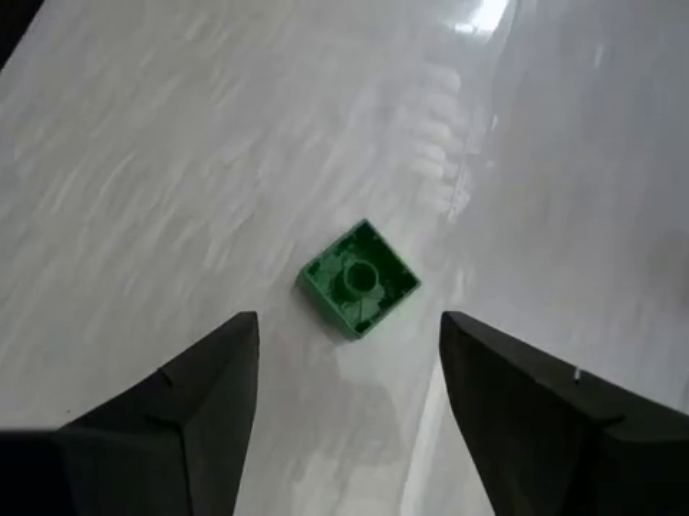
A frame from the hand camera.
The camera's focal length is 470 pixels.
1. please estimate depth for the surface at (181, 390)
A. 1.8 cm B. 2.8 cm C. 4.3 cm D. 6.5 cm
D
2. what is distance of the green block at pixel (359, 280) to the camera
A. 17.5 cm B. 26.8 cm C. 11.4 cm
A
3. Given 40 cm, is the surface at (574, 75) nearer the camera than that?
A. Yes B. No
A
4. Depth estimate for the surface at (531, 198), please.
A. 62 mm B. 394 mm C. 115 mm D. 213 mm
D
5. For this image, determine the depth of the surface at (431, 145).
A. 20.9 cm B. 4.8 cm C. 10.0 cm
A
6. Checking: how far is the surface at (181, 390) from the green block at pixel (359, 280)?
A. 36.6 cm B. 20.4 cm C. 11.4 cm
C
